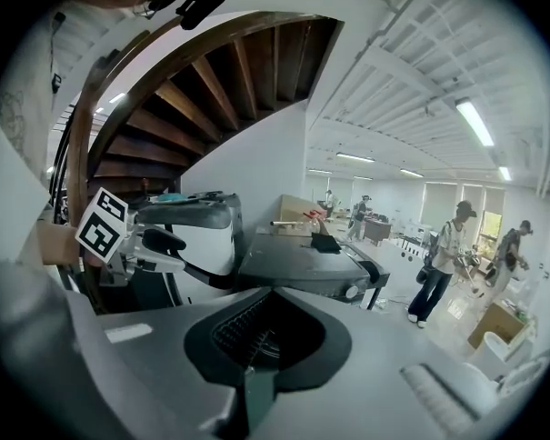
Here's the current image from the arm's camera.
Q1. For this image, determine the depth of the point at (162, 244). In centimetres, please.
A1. around 24.0 cm

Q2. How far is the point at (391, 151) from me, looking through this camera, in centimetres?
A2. around 266.3 cm

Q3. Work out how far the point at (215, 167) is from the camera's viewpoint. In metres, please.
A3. around 1.678 m

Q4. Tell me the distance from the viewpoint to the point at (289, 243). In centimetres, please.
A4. around 86.6 cm

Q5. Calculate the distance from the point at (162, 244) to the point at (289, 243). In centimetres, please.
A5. around 71.4 cm

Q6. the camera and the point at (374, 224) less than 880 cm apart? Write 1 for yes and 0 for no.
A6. 1

